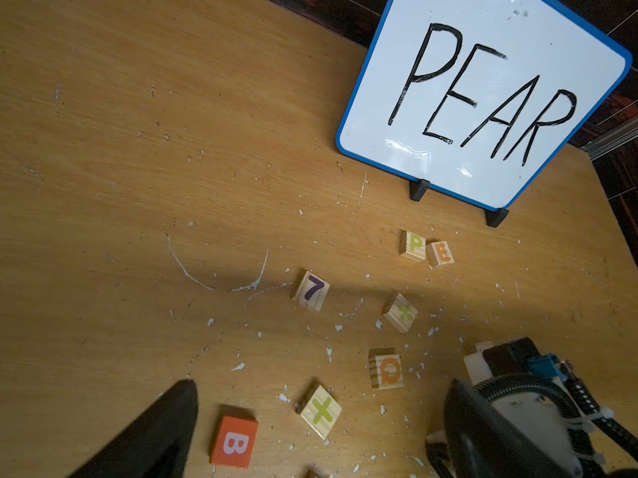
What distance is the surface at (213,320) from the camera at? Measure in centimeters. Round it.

Around 24 cm

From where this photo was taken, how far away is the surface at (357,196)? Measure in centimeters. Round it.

Around 36 cm

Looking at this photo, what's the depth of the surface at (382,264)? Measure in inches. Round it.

Around 13 in

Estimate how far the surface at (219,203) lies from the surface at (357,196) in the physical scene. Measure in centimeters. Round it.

Around 18 cm

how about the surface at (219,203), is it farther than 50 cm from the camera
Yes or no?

No

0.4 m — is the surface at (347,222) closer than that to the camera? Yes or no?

Yes

